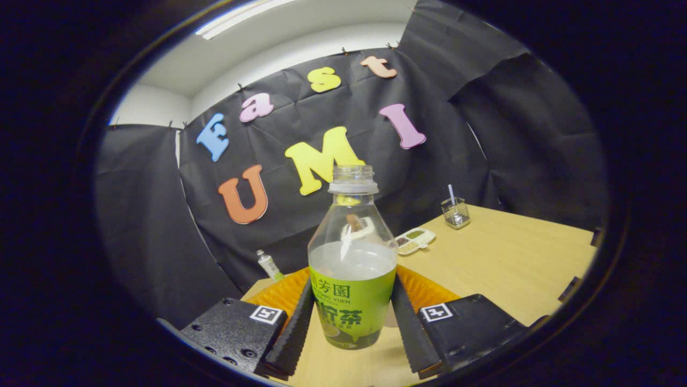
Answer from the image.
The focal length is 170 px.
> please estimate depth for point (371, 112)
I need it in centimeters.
79.9 centimeters
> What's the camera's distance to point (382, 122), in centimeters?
79.0 centimeters
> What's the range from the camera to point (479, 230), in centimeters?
42.8 centimeters
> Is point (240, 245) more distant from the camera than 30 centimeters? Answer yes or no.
yes
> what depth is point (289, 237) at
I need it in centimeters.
78.2 centimeters
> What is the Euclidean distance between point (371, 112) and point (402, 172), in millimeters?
396 millimeters
